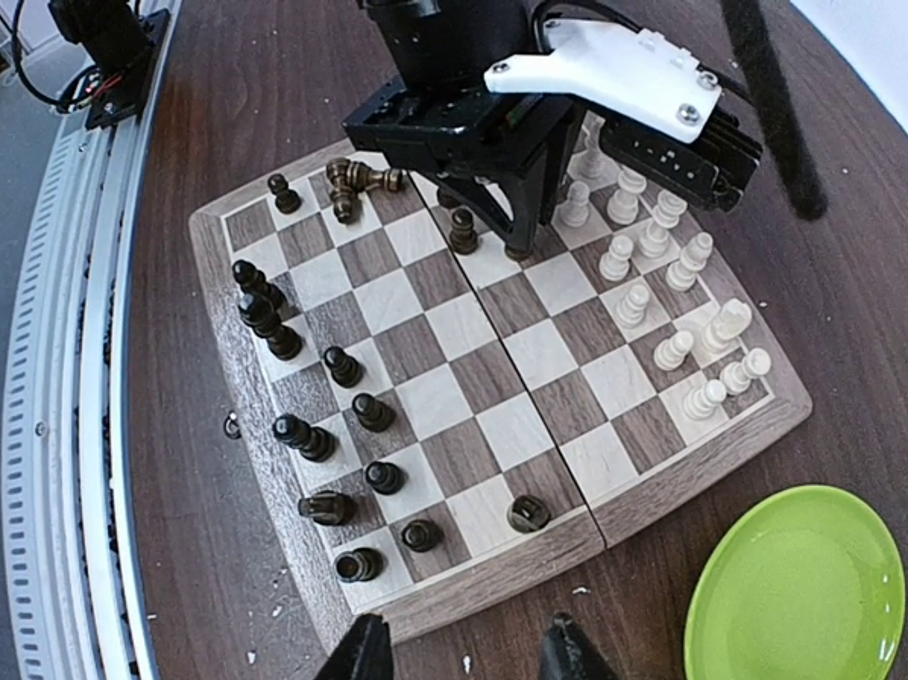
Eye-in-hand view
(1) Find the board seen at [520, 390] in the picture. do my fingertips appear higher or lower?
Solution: lower
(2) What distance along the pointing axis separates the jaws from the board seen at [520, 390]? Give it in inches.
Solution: roughly 6.4 in
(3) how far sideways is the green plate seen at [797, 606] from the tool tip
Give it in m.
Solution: 0.187 m right
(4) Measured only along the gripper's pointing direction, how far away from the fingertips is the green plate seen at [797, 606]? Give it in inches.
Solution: roughly 3.3 in
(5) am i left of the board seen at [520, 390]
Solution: yes
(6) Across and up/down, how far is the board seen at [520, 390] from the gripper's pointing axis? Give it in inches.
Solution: 1.1 in right, 1.1 in down
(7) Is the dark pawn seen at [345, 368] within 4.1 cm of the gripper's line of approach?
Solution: no
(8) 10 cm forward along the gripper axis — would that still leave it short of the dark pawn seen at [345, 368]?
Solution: yes
